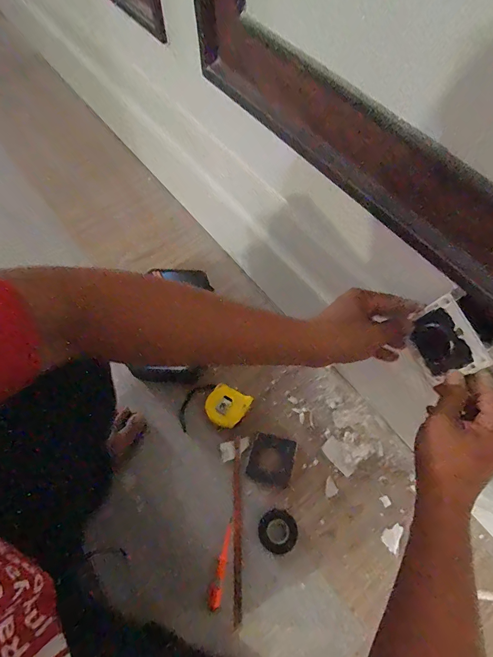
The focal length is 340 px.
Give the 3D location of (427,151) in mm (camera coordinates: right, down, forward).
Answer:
(236, -231, 446)

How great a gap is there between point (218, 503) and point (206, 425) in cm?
14.2

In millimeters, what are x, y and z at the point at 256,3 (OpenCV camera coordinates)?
(11, -357, 376)

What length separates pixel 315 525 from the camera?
61.1 centimetres

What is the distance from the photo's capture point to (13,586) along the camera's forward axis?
0.250 metres

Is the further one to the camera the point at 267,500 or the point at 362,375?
the point at 362,375

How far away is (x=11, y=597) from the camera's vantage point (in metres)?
0.248

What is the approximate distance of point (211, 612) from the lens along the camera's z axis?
55.6cm

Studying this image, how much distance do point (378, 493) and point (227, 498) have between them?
0.277 metres

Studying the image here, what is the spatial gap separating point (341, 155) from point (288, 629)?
744 mm

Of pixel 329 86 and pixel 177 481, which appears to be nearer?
pixel 329 86

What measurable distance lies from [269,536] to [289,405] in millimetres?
234

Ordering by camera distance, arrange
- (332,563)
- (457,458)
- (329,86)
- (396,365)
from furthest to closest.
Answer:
(396,365) → (332,563) → (329,86) → (457,458)

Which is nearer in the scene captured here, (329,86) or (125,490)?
(329,86)

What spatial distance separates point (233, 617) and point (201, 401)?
353 millimetres

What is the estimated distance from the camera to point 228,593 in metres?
0.569

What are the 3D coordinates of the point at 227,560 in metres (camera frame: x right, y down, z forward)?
(-0.032, 0.400, 0.590)

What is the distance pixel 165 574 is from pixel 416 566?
17.73 inches

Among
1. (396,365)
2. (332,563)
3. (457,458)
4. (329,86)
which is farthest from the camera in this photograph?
(396,365)

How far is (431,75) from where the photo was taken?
0.501 m

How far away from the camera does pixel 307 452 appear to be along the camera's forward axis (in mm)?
659

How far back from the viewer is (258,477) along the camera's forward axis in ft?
2.120

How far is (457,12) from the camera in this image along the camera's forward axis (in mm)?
448
